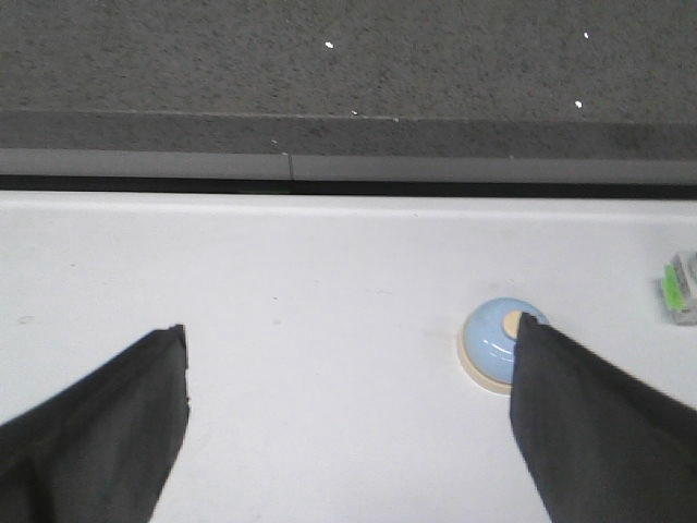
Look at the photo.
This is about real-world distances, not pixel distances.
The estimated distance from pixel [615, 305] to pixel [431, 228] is 146 mm.
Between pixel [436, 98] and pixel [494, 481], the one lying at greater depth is pixel [436, 98].
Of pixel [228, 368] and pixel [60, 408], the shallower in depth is pixel [60, 408].
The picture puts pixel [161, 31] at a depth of 423 mm.
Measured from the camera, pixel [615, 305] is 394 mm away.
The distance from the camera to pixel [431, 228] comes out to 434 mm.
